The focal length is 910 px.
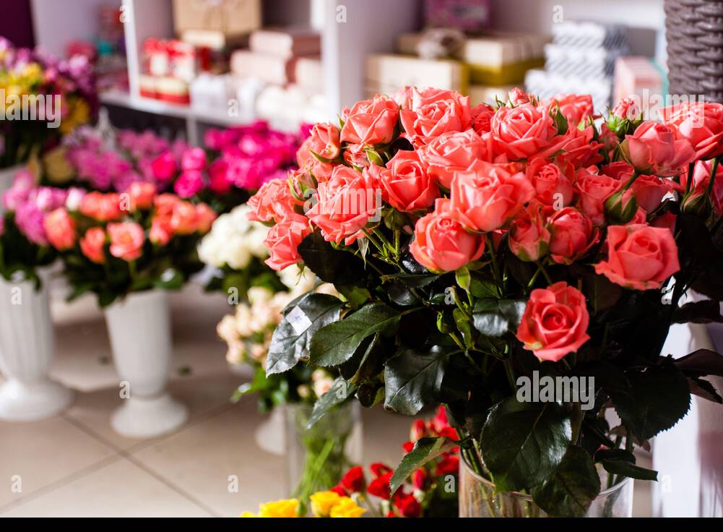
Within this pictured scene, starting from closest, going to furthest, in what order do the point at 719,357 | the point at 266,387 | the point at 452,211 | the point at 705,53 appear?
the point at 452,211, the point at 719,357, the point at 705,53, the point at 266,387

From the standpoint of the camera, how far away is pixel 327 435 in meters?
1.65

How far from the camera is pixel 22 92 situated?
2.37 metres

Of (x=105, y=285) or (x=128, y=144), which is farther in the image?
(x=128, y=144)

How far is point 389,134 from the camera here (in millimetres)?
741

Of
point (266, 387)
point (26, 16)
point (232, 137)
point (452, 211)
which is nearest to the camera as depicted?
point (452, 211)

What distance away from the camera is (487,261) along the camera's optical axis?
64 centimetres

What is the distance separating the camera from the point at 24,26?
3.77m

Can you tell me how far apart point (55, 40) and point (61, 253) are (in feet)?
6.21

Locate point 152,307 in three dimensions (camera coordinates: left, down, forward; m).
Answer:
(0.51, 0.10, 2.21)

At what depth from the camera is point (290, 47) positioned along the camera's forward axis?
2.88 m

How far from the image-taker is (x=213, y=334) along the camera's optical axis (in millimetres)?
2829

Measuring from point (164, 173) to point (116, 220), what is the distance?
0.88ft

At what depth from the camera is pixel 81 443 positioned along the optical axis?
220 centimetres

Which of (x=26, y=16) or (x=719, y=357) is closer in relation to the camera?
(x=719, y=357)

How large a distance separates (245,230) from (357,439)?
1.82ft

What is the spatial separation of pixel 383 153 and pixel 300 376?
1.18 metres

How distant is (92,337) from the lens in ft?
9.22

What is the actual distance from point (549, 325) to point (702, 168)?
22 centimetres

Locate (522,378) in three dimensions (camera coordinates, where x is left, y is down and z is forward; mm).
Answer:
(-120, 83, 682)

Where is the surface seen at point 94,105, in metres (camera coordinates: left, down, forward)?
(0.78, -0.47, 2.63)

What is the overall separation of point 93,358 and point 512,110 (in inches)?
86.4

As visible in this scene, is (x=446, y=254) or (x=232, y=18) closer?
(x=446, y=254)
